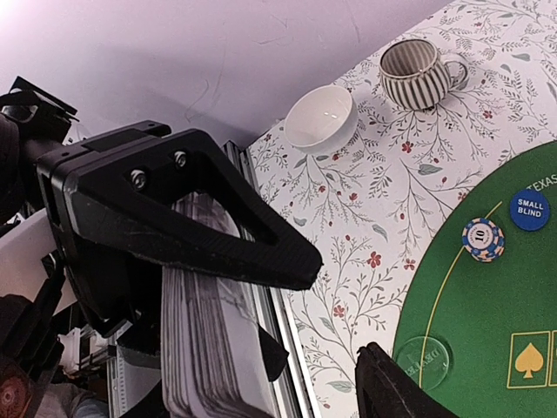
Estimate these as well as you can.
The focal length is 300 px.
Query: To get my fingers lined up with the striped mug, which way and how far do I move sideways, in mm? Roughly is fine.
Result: right 174 millimeters
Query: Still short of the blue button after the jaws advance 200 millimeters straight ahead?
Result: no
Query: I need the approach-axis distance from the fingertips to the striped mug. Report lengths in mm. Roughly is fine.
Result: 302 millimeters
